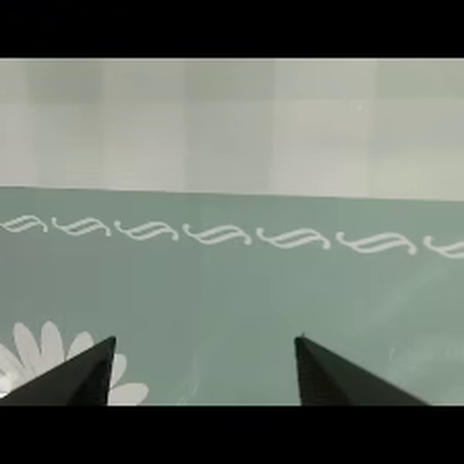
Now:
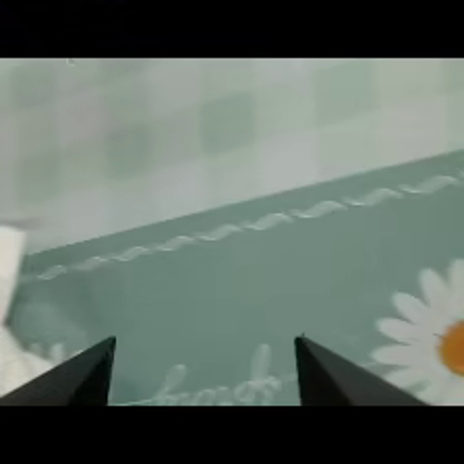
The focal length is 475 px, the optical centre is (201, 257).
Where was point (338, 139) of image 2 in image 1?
out of view
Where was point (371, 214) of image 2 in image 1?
out of view
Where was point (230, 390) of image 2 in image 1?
out of view
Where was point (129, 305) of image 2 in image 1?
[190, 320]
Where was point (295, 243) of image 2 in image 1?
out of view
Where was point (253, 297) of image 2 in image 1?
[390, 365]
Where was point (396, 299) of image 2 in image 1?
out of view
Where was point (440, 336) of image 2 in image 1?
out of view
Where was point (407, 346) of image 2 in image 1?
out of view
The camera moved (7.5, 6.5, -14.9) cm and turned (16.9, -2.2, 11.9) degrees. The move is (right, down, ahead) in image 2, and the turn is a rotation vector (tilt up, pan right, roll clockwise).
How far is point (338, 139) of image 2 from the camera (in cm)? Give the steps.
Match in image 1: out of view, so can't triangulate
Depth by eye ≈ 32.8 cm
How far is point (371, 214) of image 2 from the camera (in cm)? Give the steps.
Match in image 1: out of view, so can't triangulate
Depth by eye ≈ 32.3 cm
